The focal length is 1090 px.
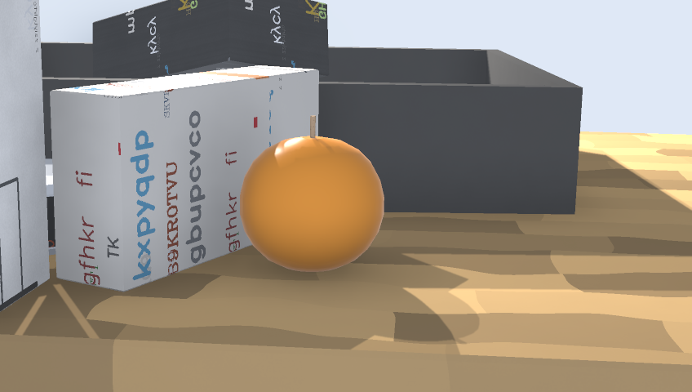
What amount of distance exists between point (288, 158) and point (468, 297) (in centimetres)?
10.1

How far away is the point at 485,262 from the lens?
21.09 inches

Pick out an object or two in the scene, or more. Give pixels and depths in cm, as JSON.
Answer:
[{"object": "box", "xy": [164, 167], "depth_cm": 48.9}]

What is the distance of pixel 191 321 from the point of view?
0.439 metres

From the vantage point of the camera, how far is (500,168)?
0.639 metres

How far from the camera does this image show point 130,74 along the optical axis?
78.4cm

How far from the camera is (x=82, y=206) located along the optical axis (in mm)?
478

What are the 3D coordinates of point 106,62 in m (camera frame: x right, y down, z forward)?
(-0.176, -0.098, 0.804)

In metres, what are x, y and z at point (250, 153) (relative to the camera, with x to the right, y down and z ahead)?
(-0.048, -0.021, 0.548)

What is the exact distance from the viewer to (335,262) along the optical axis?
498mm

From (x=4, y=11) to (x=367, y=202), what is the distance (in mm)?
174

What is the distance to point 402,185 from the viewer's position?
63.9cm

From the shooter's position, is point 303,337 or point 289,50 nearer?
point 303,337

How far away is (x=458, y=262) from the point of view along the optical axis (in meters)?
0.535

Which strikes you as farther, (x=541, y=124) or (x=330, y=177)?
(x=541, y=124)

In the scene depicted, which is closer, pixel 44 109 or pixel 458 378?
pixel 458 378

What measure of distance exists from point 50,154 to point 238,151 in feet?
0.489

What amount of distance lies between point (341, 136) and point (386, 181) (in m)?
0.037
